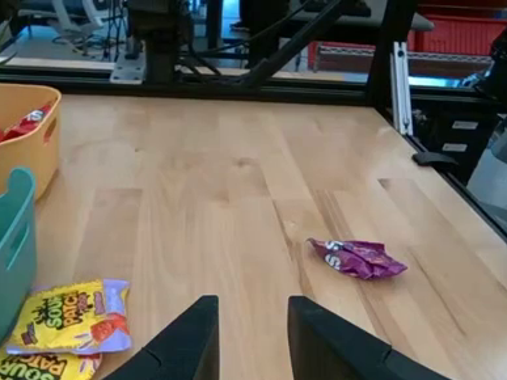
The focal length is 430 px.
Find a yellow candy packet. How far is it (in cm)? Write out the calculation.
Position in the image: (71, 319)
Edges: (18, 320), (123, 315)
Apparent span = sqrt((123 - 18)^2 + (320 - 315)^2) = 105 px
Actual span ≈ 7.1 cm
Distance = focal length * actual span / apparent span = 430 * 7.1 / 105 = 29.1 cm
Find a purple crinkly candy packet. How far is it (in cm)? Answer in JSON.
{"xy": [356, 257], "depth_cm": 37.2}
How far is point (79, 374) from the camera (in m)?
0.264
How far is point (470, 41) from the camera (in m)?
3.093
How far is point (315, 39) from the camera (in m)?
0.674
